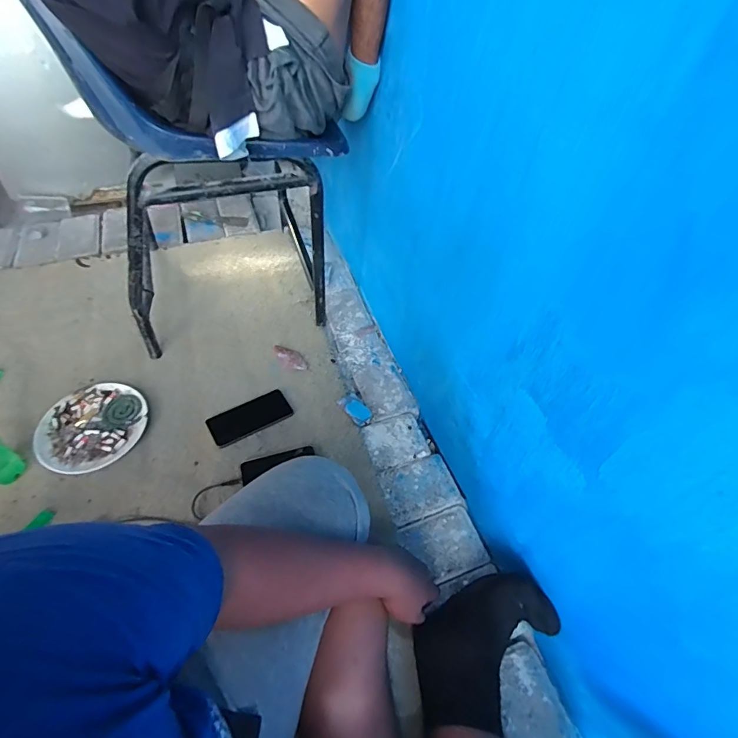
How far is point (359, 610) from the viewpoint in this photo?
552 millimetres

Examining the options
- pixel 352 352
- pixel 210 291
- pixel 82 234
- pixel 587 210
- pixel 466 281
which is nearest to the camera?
pixel 587 210

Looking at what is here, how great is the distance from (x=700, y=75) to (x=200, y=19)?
56.1cm

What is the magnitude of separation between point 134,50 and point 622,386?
69.1 centimetres

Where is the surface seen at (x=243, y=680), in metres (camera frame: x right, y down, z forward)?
(-0.135, 0.334, 0.465)

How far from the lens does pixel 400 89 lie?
0.750m

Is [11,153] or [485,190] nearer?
[485,190]

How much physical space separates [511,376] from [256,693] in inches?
18.84

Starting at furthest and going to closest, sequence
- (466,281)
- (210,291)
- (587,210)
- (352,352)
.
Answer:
(210,291)
(352,352)
(466,281)
(587,210)

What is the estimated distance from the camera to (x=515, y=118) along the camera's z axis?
48.7 cm

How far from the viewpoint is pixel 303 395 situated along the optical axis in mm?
942

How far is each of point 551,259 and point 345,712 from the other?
57.8 centimetres

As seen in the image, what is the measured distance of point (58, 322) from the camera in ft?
3.464

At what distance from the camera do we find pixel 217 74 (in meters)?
0.575

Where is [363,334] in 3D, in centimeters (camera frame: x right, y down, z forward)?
(-1.4, -8.7, 109.5)

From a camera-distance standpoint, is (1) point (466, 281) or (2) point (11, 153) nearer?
(1) point (466, 281)

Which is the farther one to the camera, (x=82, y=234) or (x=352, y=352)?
(x=82, y=234)

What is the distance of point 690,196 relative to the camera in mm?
324

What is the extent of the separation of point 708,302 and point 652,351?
0.064 m

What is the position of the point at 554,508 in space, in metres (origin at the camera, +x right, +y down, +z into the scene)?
(0.241, 0.181, 0.563)

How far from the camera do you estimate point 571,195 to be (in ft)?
1.427

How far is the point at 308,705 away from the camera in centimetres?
52.2

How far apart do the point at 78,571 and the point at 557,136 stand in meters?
0.526
